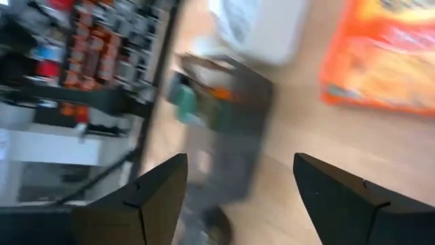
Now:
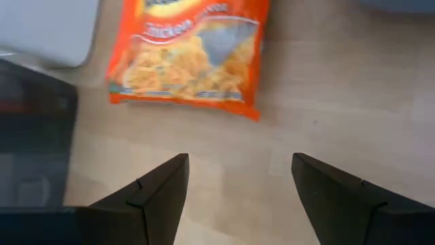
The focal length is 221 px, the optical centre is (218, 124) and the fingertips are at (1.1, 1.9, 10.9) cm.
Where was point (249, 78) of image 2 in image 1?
out of view
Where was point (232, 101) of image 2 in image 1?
out of view
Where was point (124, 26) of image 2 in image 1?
[344, 29]
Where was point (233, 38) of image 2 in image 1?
out of view
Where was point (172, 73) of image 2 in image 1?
[428, 84]
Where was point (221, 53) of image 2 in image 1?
out of view
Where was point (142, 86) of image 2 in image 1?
[380, 93]
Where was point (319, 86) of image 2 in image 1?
out of view
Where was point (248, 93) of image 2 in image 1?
out of view
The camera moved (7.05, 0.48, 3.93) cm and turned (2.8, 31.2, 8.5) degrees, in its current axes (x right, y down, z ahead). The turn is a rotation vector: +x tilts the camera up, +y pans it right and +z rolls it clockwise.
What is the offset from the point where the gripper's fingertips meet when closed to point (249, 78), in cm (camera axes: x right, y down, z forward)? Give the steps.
Same point in image 1: out of view, so can't triangulate
Depth ≈ 13.7 cm
Right of the camera = (x − centre x) × depth ÷ focal length = (249 − 218) × 13.7 ÷ 221 = 1.9 cm
Down from the camera = (y − centre y) × depth ÷ focal length = (78 − 124) × 13.7 ÷ 221 = -2.9 cm
From the fingertips = (right, down, depth) − fingertips = (1.9, -2.9, 13.7) − (1.1, 1.9, 10.9) = (0.8, -4.8, 2.8) cm
Between the fingers? no
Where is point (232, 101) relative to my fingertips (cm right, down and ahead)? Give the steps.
Same point in image 1: out of view, so can't triangulate
Depth ≈ 13.4 cm
Right of the camera = (x − centre x) × depth ÷ focal length = (232 − 218) × 13.4 ÷ 221 = 0.8 cm
Down from the camera = (y − centre y) × depth ÷ focal length = (101 − 124) × 13.4 ÷ 221 = -1.4 cm
From the fingertips = (right, down, depth) − fingertips = (0.8, -1.4, 13.4) − (1.1, 1.9, 10.9) = (-0.3, -3.3, 2.5) cm
Between the fingers? no
